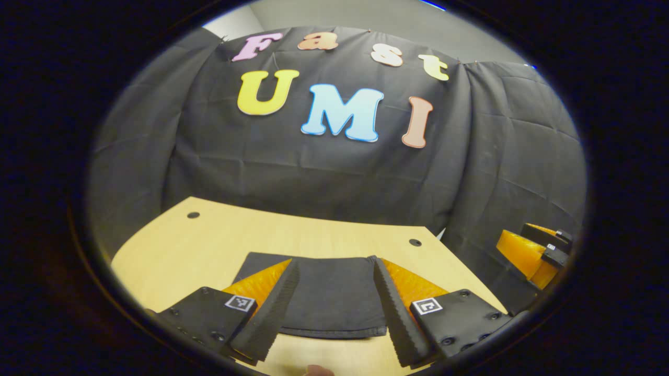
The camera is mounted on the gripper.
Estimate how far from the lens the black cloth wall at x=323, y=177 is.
approx. 30.9 in
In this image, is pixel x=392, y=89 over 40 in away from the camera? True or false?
false
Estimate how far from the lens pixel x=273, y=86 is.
approx. 26.2 in
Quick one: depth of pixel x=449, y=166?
approx. 34.2 in
